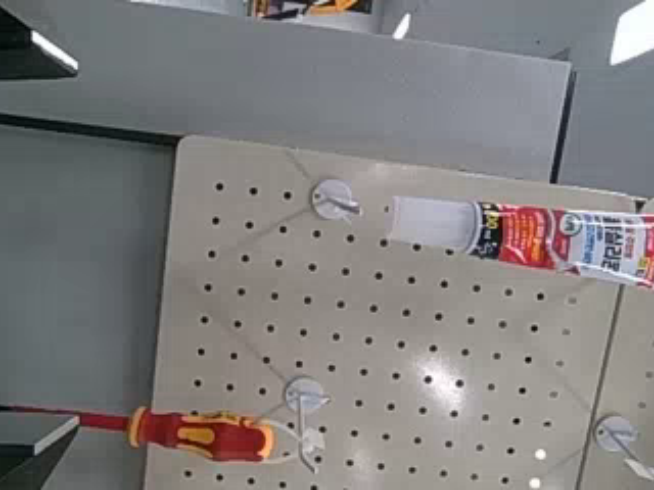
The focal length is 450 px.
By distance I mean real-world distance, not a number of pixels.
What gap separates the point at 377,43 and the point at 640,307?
0.326 meters

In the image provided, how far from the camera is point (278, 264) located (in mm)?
379

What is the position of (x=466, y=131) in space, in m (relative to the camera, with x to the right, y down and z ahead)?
(0.121, -0.099, 0.395)

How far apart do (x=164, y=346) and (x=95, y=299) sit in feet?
0.271

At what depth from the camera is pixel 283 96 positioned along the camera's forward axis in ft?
1.243

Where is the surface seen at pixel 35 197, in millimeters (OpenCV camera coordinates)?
(-258, -43, 375)

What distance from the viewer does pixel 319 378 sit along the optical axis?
1.278 ft

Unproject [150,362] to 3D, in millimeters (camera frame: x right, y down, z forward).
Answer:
(-167, 111, 405)

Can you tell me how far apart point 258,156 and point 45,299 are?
0.776ft

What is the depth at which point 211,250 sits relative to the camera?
37.0 centimetres

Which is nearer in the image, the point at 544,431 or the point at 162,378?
the point at 162,378

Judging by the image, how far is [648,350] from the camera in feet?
1.352

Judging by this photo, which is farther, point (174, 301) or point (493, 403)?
point (493, 403)

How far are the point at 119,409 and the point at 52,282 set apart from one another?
0.136 meters

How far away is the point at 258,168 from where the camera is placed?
1.201 feet

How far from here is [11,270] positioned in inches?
15.00

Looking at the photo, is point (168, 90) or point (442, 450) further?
point (442, 450)

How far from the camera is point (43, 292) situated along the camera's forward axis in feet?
1.268

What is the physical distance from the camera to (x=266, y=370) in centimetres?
38.5

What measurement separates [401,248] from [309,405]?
0.526 feet

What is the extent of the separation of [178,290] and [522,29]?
3.342 feet
